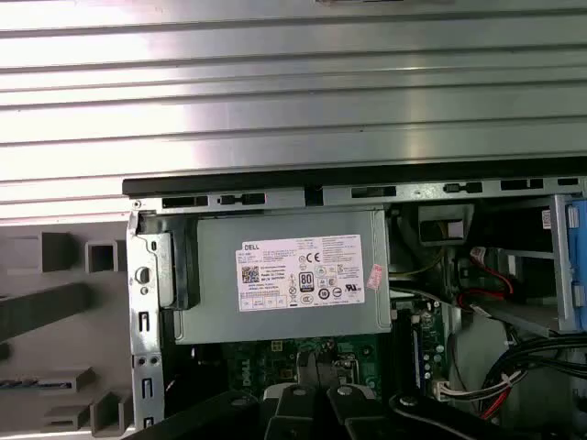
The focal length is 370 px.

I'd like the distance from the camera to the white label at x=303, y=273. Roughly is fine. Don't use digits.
Twenty-two centimetres.
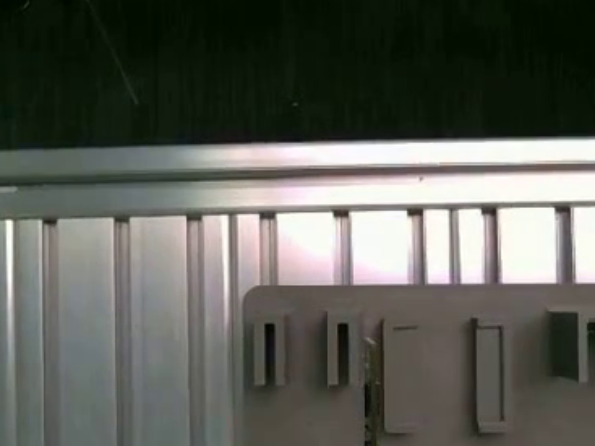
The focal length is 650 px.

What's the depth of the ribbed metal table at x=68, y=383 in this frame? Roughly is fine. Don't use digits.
Thirty-four centimetres.
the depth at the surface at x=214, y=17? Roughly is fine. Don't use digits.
One hundred nineteen centimetres.
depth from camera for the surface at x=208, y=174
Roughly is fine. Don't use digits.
Thirty-five centimetres.
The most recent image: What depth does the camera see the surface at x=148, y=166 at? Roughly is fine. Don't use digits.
Thirty-five centimetres.
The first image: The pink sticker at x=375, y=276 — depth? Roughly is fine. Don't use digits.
Twenty-two centimetres.
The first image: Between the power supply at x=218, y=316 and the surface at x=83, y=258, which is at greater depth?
The surface at x=83, y=258.
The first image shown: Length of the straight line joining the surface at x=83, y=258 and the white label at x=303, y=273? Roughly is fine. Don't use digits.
Twenty-seven centimetres.
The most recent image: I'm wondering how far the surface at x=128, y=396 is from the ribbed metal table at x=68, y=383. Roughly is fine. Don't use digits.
Three centimetres.
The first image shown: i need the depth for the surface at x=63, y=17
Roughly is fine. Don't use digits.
Thirty-eight centimetres.
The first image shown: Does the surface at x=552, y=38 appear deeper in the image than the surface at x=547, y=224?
Yes.
